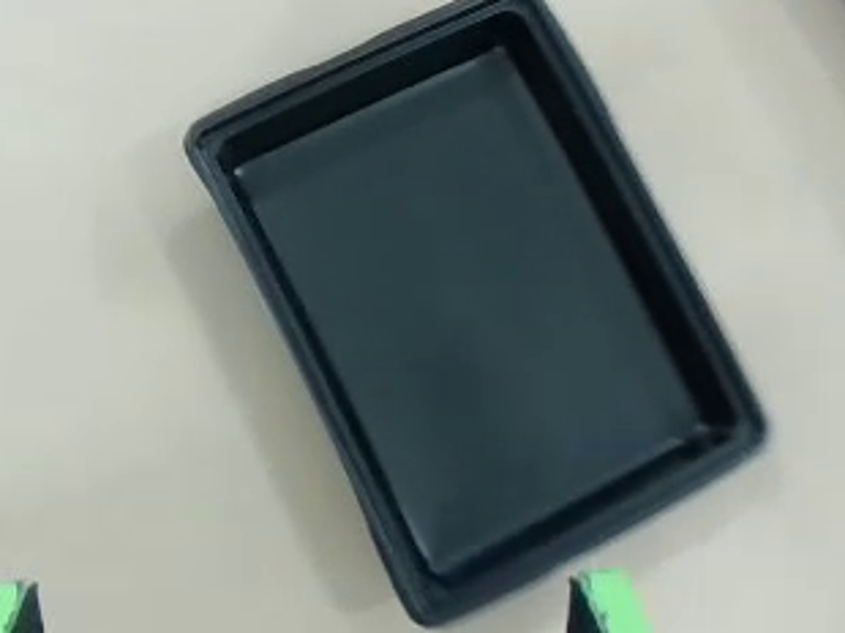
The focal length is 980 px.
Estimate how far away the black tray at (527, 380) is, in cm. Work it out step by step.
Physical size: about 18.7 cm
Edge pixels: (354, 53), (598, 541)
Apparent size = sqrt((598 - 354)^2 + (541 - 53)^2) = 546 px
Distance from the camera = focal length * physical size / apparent size = 980 * 18.7 / 546 = 33.6 cm
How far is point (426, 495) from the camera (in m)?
0.34
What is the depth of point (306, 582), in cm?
33.9
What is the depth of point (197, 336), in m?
0.35
